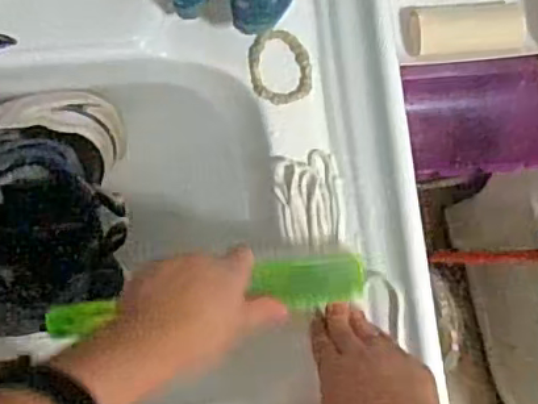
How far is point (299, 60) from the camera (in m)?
0.619
